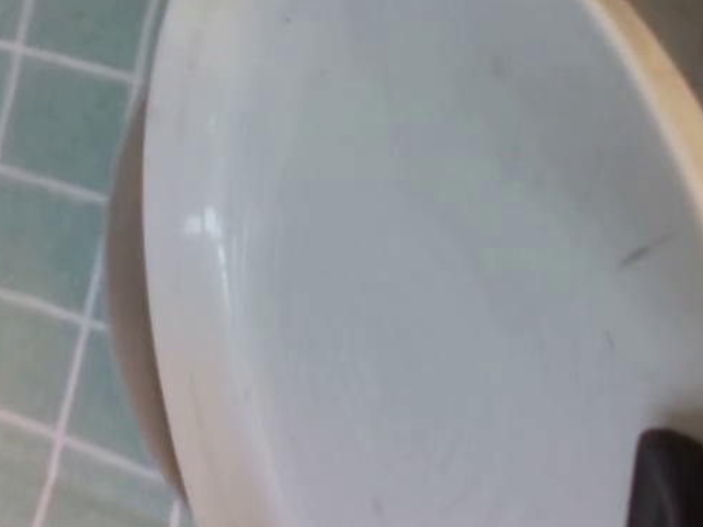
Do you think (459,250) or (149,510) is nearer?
(459,250)

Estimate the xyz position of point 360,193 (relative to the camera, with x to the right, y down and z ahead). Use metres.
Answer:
(0.002, -0.017, 0.201)

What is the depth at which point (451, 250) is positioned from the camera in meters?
0.182

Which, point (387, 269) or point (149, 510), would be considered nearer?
point (387, 269)

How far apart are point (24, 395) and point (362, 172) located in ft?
0.680

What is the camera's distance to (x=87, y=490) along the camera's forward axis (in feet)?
1.100

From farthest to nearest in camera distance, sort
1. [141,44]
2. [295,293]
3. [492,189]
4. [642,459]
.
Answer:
[141,44] → [295,293] → [492,189] → [642,459]

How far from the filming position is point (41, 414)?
34.0cm

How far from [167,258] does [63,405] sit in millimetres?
116

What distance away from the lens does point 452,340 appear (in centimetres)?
18.9

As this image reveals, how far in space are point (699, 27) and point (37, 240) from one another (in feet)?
0.806

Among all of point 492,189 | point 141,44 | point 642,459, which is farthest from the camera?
point 141,44

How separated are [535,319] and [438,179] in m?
0.036

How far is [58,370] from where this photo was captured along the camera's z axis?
336 mm

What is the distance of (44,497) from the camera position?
34.3cm

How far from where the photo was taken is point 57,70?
0.325 meters

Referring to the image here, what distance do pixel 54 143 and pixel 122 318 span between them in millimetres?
87

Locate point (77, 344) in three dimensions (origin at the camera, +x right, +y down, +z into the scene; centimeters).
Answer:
(-10.4, 3.1, 33.2)

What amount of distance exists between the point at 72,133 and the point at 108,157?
1.7cm

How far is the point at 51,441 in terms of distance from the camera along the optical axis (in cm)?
33.9

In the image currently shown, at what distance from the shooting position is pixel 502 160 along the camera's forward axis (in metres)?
0.164

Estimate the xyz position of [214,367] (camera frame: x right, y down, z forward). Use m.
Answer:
(-0.041, 0.031, 0.256)

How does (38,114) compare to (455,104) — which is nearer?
(455,104)
